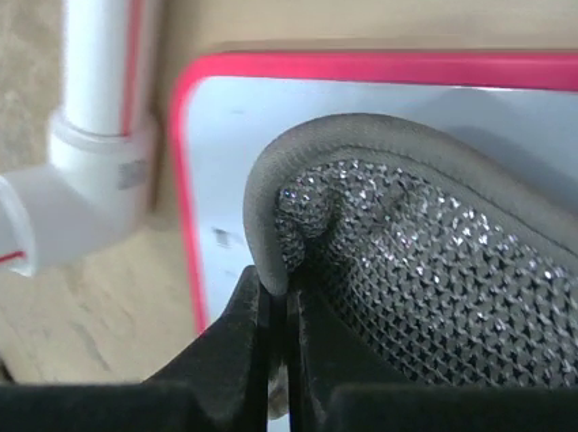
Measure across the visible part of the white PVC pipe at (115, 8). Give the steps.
True size ~ 2.5 cm
Edge pixels: (65, 8), (158, 9)
Size in the image = sqrt((158 - 65)**2 + (9 - 8)**2) = 93 px
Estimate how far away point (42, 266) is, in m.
0.19
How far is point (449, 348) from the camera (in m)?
0.12
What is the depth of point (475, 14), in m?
0.11
